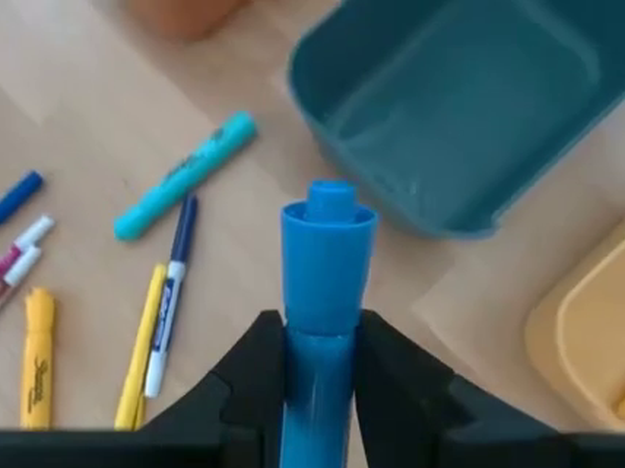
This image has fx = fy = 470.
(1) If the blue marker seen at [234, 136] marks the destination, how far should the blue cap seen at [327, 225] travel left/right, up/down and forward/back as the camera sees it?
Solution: left by 0.037 m / up by 0.077 m / forward by 0.227 m
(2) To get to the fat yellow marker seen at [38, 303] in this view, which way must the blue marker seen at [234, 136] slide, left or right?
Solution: left
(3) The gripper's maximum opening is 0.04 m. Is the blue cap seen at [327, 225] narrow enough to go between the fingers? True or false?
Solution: true
